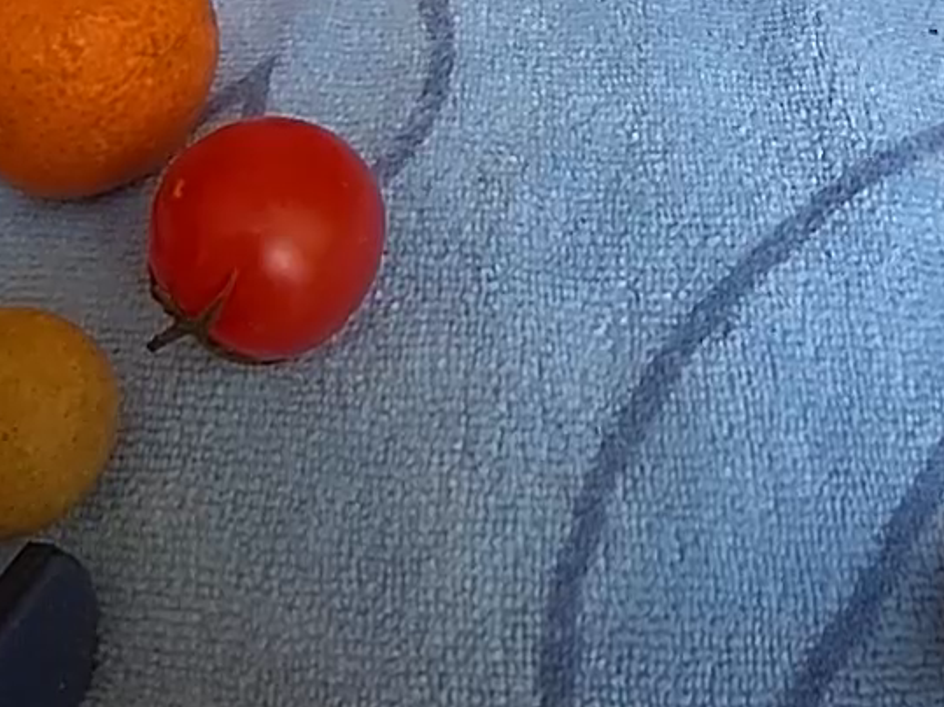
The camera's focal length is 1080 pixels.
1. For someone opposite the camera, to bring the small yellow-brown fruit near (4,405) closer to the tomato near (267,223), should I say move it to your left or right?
left
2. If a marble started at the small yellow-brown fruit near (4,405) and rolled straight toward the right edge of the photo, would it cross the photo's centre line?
yes
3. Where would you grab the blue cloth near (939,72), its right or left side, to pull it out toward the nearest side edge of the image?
right
